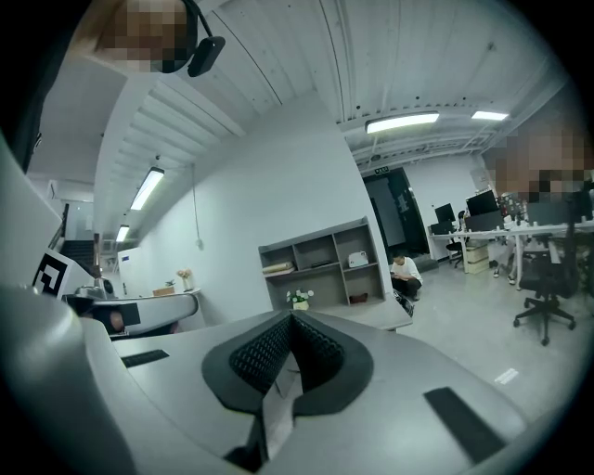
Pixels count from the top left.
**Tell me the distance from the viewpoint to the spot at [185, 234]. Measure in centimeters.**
165.7 cm

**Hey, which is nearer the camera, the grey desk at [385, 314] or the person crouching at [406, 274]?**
The grey desk

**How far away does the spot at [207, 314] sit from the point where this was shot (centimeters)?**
150.1 cm

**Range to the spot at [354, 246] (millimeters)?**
1008 mm

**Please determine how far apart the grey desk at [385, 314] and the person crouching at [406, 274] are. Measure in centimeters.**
157.7 cm

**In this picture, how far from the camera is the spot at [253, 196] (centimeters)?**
128.5 cm

